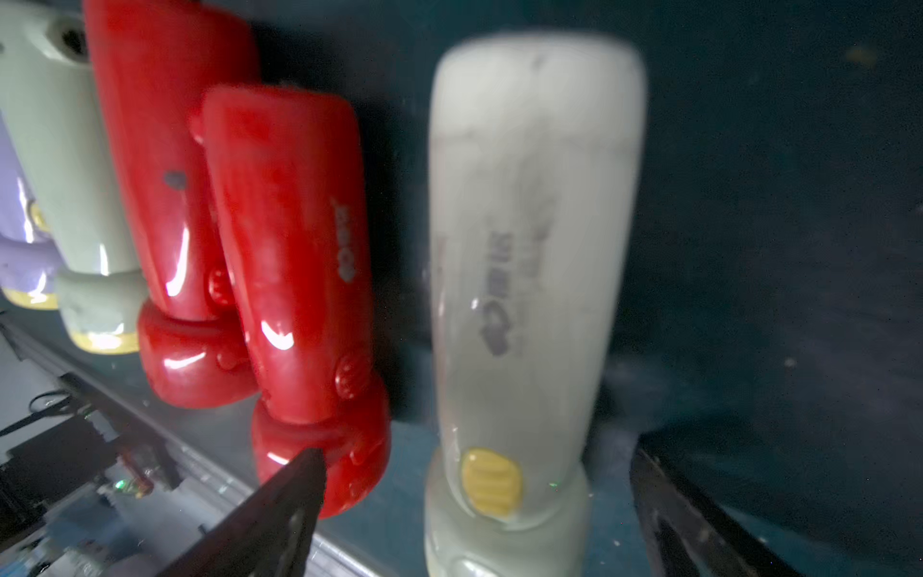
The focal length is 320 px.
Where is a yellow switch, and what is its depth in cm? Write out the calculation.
Location: (492, 475)
Opposite edges: (461, 482), (522, 482)
Size in the image = 522 - 461 = 61 px
Physical size ~ 1.5 cm
Distance = focal length * physical size / size in the image = 320 * 1.5 / 61 = 7.9 cm
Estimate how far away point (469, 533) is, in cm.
8.2
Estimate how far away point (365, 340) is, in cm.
10.6
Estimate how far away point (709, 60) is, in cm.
6.2
